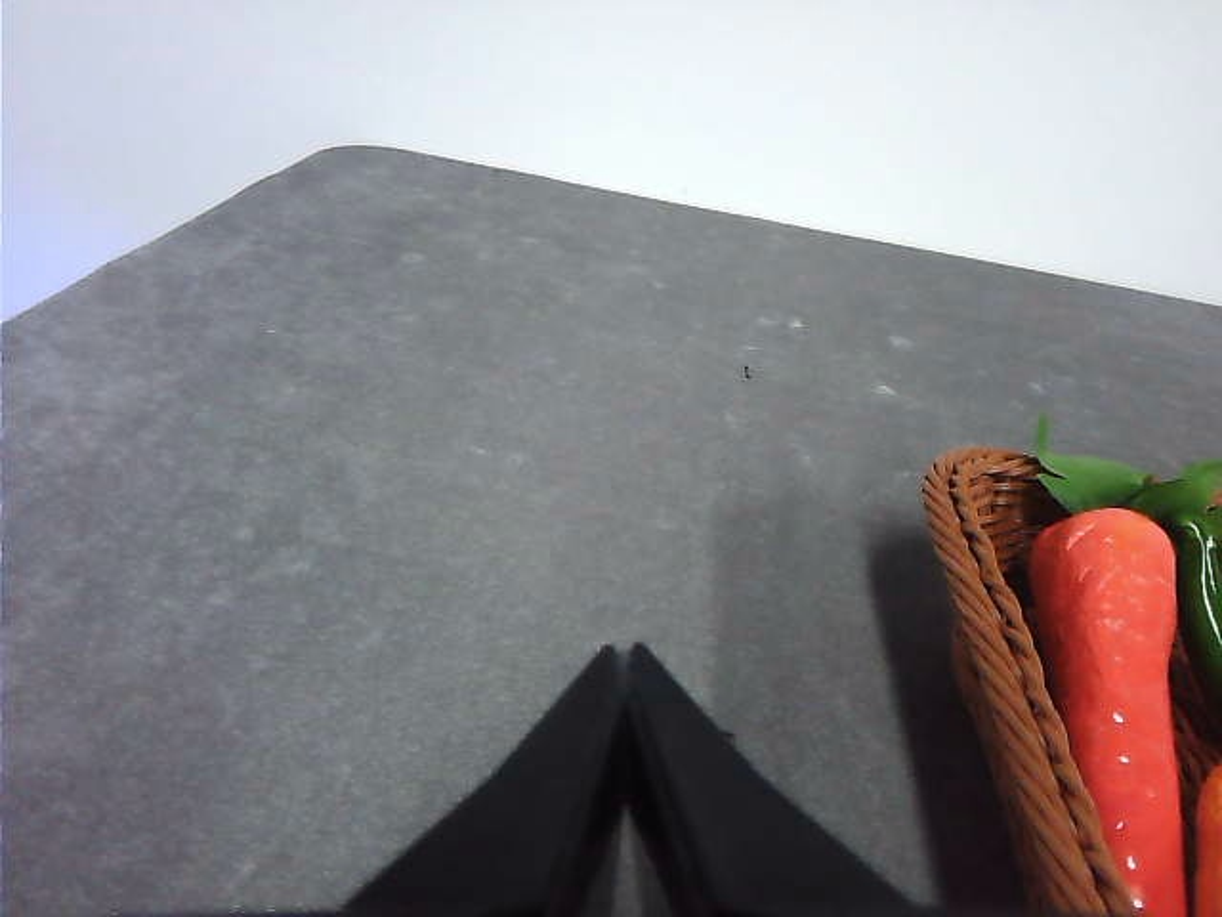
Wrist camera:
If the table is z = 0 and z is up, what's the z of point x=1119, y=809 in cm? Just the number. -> 4.1
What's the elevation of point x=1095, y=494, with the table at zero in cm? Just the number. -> 6.9
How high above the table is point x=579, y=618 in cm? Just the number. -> 0.0
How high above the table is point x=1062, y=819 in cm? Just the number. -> 6.7
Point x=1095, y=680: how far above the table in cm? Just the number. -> 5.0
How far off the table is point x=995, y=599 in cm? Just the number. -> 6.7
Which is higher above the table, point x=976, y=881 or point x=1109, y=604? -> point x=1109, y=604
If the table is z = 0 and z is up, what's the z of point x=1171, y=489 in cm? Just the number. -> 7.3
